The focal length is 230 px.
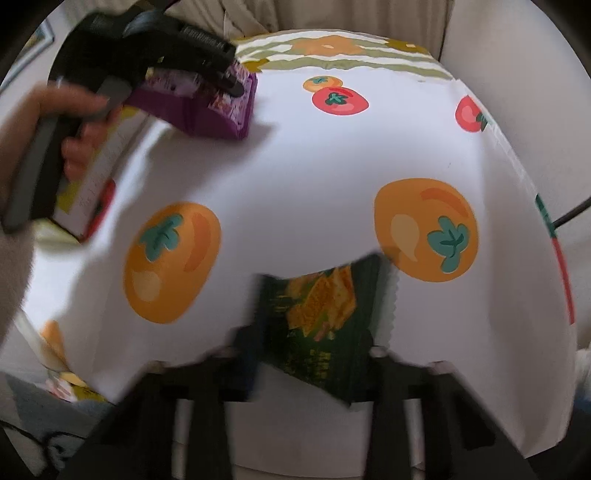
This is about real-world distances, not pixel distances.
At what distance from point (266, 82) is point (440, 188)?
0.799 ft

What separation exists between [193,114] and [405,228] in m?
0.205

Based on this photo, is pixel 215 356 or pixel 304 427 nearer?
pixel 215 356

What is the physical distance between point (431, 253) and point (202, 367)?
0.149 m

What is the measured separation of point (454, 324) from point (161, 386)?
163mm

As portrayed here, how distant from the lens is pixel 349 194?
15.7 cm

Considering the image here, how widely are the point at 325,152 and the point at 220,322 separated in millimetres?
152

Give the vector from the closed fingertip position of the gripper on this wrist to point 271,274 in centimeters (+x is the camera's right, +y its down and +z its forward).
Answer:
(-1.6, -2.2, 1.2)

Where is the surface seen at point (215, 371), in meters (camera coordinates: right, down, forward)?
(-0.030, 0.045, 0.072)

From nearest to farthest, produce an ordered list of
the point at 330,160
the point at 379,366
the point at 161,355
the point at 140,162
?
the point at 379,366 < the point at 161,355 < the point at 330,160 < the point at 140,162

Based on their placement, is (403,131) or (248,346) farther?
(403,131)

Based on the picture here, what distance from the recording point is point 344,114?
0.630ft

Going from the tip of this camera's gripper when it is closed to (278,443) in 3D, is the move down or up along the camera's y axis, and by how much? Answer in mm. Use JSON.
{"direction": "down", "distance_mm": 79}

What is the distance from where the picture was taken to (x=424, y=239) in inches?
5.47

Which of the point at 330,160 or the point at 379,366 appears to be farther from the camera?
the point at 330,160

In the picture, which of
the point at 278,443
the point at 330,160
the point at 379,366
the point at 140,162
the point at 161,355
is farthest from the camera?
the point at 140,162

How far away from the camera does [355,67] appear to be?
0.552m

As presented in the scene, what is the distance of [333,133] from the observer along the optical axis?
0.182m

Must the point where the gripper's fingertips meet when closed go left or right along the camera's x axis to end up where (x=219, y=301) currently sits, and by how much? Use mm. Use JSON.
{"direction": "left", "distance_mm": 50}

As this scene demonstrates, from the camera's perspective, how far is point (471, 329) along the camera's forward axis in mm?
112

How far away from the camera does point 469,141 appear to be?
0.166 meters

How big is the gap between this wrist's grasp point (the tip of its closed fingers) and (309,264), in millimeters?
32

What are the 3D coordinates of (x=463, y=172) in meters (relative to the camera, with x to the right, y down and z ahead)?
(0.154, -0.072, 0.155)

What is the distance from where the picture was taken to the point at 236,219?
158 mm

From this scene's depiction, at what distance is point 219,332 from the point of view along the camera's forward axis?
0.426 ft

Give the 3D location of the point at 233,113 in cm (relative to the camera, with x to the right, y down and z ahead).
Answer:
(-5.6, -12.5, 17.3)

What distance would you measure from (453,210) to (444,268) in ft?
0.169
